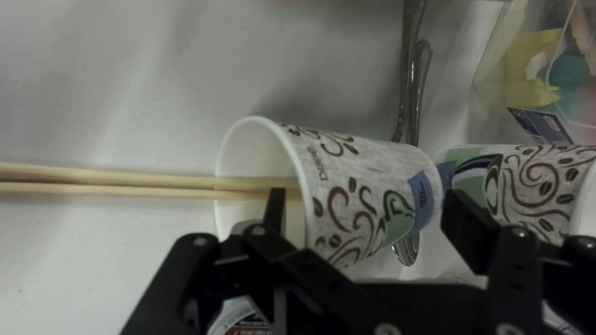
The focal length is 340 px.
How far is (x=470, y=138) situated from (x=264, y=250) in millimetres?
261

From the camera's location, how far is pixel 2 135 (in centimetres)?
14.6

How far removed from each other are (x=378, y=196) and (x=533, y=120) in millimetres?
217

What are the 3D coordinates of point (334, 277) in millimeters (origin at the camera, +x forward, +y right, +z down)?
(88, 9, 28)

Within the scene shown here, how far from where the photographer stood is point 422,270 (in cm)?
30.3

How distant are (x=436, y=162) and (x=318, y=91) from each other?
12.1 centimetres

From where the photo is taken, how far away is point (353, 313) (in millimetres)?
73

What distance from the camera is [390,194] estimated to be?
0.17 m

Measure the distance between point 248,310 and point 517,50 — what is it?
0.966 feet

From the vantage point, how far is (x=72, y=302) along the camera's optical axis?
170 millimetres

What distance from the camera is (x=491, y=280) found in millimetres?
87

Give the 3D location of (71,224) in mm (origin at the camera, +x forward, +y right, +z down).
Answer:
(163, -109, 26)

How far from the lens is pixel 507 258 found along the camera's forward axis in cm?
9.6

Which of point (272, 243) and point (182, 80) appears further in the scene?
point (182, 80)

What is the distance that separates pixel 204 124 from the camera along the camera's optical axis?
187mm

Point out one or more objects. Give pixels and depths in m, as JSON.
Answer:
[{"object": "cup", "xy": [358, 167], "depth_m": 0.156}]

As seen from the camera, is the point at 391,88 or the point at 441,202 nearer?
the point at 441,202

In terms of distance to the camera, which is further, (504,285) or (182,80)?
(182,80)
